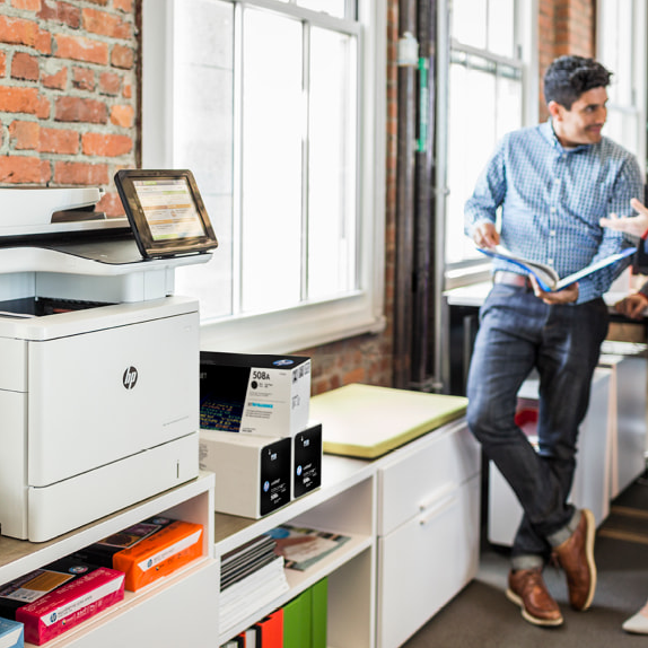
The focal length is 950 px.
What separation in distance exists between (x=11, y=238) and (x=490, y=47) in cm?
390

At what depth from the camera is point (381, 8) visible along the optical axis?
12.1ft

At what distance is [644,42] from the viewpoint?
26.5 feet

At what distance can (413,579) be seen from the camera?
2921 mm

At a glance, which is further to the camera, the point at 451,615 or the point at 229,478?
the point at 451,615

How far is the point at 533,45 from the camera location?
544cm

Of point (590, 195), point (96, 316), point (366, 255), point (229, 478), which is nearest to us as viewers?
point (96, 316)

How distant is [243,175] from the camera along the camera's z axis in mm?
3135

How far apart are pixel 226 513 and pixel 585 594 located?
1399 millimetres

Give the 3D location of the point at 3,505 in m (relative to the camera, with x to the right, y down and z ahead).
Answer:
(-0.56, 0.32, 1.68)

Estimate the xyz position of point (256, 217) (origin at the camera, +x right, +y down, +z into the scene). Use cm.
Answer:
(-23, -36, 324)

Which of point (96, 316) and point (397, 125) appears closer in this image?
point (96, 316)

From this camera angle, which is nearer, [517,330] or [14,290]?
[14,290]

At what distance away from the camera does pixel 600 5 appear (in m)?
6.53

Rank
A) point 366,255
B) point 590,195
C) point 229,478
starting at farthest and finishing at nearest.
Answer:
point 366,255
point 590,195
point 229,478

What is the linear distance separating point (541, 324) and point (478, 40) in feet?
7.70

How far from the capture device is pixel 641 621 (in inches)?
116

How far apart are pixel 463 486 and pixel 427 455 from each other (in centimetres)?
34

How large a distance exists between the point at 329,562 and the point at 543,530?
923 millimetres

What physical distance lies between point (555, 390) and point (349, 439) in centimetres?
78

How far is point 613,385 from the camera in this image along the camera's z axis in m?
4.00

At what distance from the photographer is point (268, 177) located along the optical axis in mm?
3274

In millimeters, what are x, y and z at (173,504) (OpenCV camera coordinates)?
(-307, 366, 1942)
